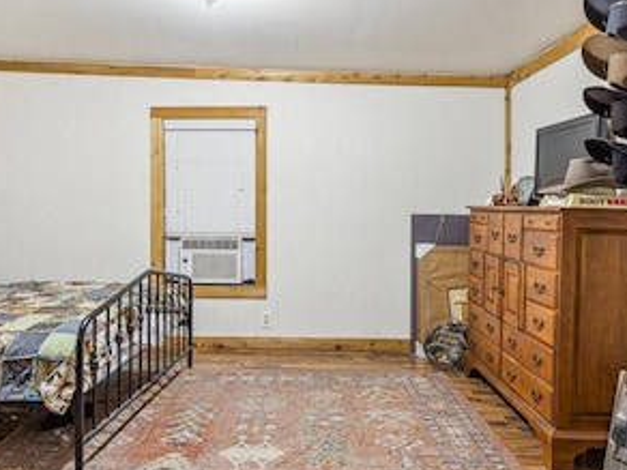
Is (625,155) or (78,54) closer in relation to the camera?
(625,155)

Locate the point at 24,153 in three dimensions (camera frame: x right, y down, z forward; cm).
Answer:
(-253, -73, 502)

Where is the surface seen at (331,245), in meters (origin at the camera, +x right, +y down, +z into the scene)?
(0.15, 0.08, 5.23)

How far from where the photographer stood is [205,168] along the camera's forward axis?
17.0 ft

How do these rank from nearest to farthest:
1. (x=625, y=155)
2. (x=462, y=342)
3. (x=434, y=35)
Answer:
(x=625, y=155) → (x=434, y=35) → (x=462, y=342)

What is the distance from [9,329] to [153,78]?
283 centimetres

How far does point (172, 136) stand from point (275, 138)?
0.92 meters

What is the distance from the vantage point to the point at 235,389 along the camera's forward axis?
13.3 ft

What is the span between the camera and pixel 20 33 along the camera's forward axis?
158 inches

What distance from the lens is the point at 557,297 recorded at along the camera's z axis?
300 centimetres

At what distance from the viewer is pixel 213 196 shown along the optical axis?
5.19 m

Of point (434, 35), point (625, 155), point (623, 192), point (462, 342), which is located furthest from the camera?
point (462, 342)

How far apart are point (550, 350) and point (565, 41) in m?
2.21

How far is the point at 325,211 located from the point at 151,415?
7.68ft

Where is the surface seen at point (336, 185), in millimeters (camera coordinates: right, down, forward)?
(192, -454, 5190)

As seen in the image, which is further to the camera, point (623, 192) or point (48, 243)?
point (48, 243)

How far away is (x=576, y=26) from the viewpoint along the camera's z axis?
3.77 m

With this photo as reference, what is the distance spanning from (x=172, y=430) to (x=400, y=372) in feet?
6.18

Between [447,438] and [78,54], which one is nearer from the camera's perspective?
[447,438]

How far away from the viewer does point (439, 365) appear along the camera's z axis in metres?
4.77

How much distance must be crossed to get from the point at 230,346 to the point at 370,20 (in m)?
3.02

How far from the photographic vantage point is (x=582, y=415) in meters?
3.04

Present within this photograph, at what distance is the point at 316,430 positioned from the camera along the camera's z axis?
11.2 feet
